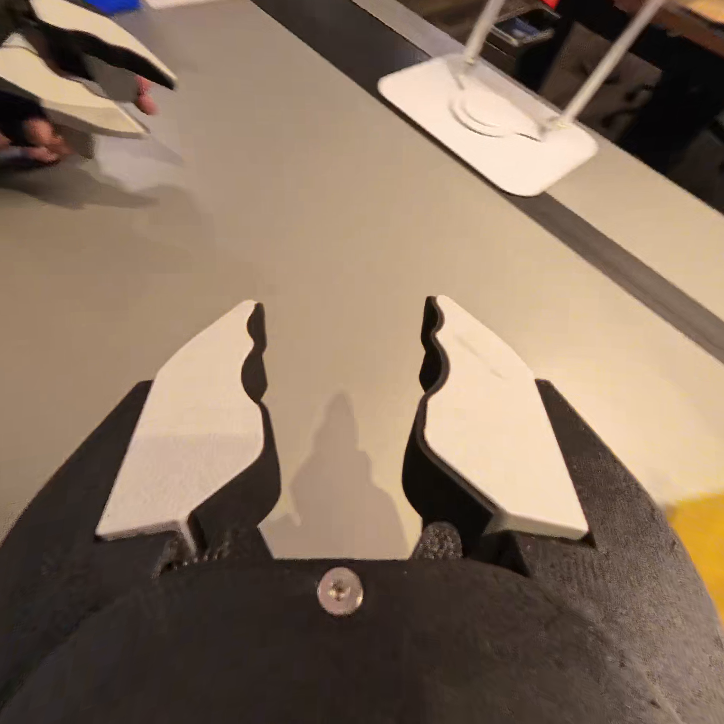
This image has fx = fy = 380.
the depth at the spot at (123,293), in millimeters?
276 millimeters
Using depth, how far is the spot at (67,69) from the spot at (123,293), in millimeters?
174 millimeters
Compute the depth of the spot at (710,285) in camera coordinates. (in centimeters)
36.8 centimeters
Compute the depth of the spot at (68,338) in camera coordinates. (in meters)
0.257 meters
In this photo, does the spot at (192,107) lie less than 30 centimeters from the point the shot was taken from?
no
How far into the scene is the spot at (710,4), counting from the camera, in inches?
11.1 inches
